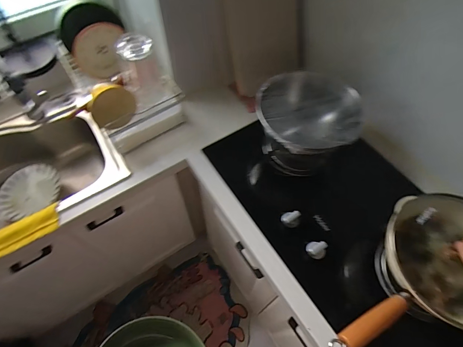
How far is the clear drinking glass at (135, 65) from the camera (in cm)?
76.8
